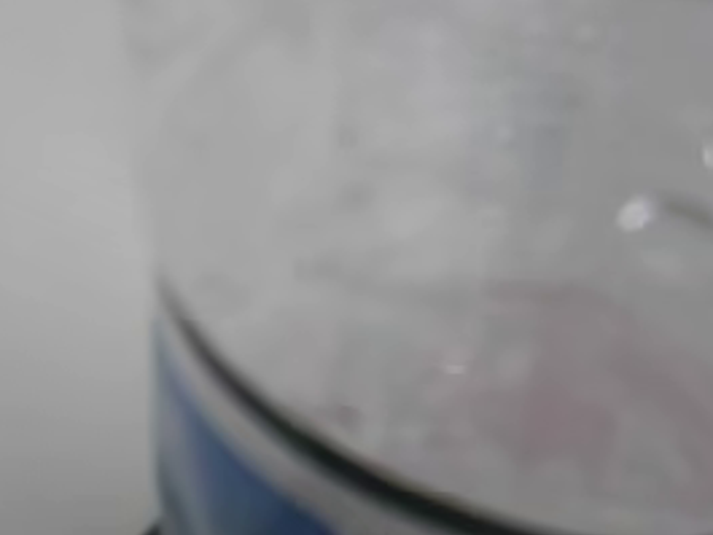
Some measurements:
Say the depth of the surface at (x=82, y=33). Answer in centimetres. Roughly is fine. Number only. 35
please estimate depth for the surface at (x=92, y=237)
Answer in centimetres. Roughly is fine. Number only. 27
How far is the surface at (x=152, y=211) from where the picture was taken in centimetres? Roughly is fine. Number only. 29
Along the viewing direction, how far away is the surface at (x=6, y=501) in centimetres? Roughly is fine. Number only. 21
Checking: how far is the surface at (x=203, y=192) from my camera right now in centimetres? Roughly is fine. Number only. 29
How far off is the surface at (x=203, y=192) from the surface at (x=82, y=33) in centimetres? Roughly is fine. Number only. 8
